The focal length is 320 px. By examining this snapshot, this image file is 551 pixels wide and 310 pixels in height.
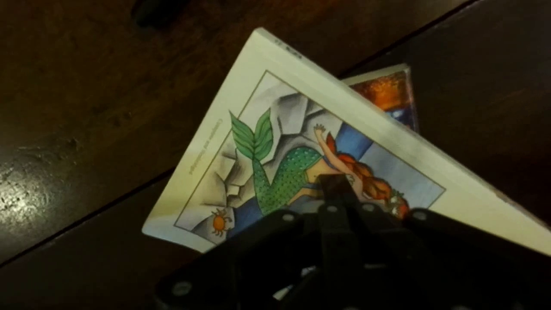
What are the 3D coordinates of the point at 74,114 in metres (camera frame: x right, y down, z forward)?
(-0.150, -0.032, 0.234)

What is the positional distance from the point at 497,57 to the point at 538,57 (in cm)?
2.2

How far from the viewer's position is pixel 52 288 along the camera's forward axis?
287 mm

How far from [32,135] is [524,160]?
0.351 metres

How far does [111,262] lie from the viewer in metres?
0.268

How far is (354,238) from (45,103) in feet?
0.815

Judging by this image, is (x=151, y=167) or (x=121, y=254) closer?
(x=151, y=167)

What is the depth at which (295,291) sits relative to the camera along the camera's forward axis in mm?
87

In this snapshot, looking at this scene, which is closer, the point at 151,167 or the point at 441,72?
the point at 441,72

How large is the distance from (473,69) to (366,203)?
0.398ft

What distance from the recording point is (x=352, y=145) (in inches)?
6.47

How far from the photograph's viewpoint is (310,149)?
16.8cm

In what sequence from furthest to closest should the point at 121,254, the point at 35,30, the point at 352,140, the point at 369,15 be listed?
the point at 121,254, the point at 35,30, the point at 369,15, the point at 352,140

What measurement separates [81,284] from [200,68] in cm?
22.4

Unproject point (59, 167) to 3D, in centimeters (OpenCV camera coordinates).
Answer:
(-17.1, 0.8, 24.8)

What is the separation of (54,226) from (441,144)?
0.306 meters

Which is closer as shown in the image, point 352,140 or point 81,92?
point 352,140

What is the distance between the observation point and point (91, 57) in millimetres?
220

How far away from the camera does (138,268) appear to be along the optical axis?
26.7cm

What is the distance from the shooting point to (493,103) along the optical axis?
193 mm

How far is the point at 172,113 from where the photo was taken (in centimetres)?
22.0

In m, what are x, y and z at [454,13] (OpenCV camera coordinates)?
(0.101, -0.081, 0.180)

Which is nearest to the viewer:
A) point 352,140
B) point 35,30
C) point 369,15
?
point 352,140
